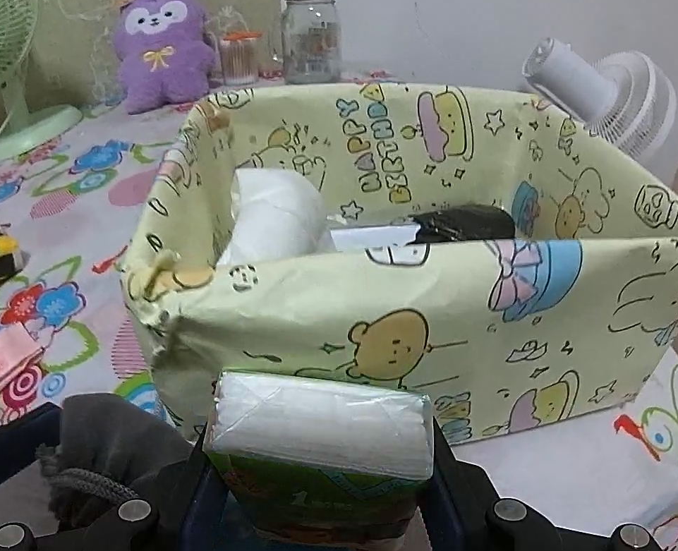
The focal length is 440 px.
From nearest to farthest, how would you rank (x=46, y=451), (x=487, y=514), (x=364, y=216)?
1. (x=487, y=514)
2. (x=46, y=451)
3. (x=364, y=216)

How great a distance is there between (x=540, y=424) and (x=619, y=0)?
0.990 meters

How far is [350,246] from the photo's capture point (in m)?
0.253

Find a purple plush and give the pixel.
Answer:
(161, 41)

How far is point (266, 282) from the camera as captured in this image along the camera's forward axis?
0.091 meters

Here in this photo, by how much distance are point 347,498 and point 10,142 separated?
2.137ft

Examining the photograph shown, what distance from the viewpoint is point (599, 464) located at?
153mm

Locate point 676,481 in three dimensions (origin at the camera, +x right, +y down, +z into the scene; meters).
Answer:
(0.162, 0.091, 0.141)

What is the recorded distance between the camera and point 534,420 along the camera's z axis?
157 millimetres

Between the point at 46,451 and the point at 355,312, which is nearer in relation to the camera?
the point at 355,312

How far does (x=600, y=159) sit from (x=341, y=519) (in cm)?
19.0

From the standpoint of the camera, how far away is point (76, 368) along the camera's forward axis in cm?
19.5

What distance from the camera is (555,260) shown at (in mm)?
100

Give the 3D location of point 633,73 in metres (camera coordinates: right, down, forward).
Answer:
(0.508, -0.363, 0.564)

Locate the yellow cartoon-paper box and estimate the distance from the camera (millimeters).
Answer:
(466, 328), 104 millimeters

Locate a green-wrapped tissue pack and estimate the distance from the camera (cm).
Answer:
(320,440), 9.1 cm

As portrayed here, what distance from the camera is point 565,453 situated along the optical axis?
0.159m

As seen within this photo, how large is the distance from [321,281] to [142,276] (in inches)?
1.57

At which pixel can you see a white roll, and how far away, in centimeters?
[278,214], 15.6 centimeters

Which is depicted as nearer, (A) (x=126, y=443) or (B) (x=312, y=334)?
(B) (x=312, y=334)

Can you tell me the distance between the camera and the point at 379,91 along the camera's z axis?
0.712ft
